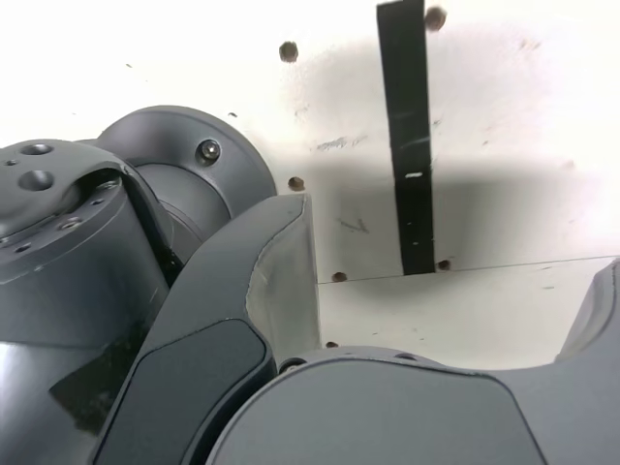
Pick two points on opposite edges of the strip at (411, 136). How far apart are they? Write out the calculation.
True span ≈ 2.0 cm
Edges: (389, 138), (430, 135)
Apparent span = √((430 - 389)² + (138 - 135)²) = 41 px
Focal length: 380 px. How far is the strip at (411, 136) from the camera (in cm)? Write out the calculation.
Depth = focal length · true span / apparent span = 380 · 2.0 / 41 = 18.5 cm
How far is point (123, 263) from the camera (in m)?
0.108
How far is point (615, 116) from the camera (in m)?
0.175
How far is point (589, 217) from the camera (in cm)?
20.5
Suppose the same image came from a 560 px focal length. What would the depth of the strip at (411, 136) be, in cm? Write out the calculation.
Depth = focal length · true span / apparent span = 560 · 2.0 / 41 = 27.3 cm
